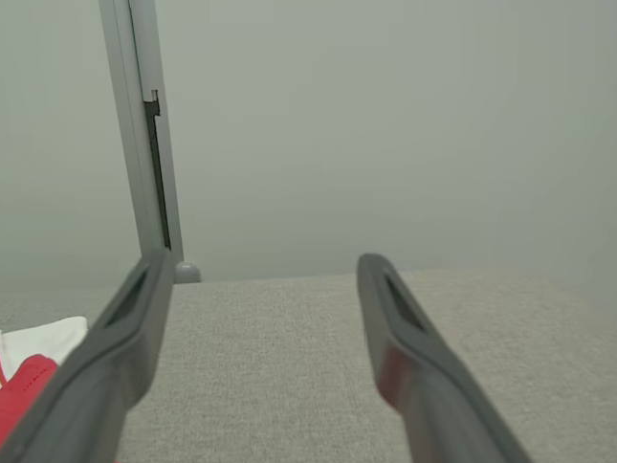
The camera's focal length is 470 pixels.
Question: Is pixel (189,106) out past 100 cm from the camera? (yes/no)
Answer: no

Question: Looking at this photo, what's the depth of pixel (538,418)? Reply in plain English.
Answer: I'd estimate 27.2 cm.

Question: Is pixel (218,339) at less than 20 cm from the camera? (yes/no)
Answer: no

Question: What distance is pixel (430,288) from the camera at? Reply in plain English.
Answer: It's roughly 41.8 cm from the lens.

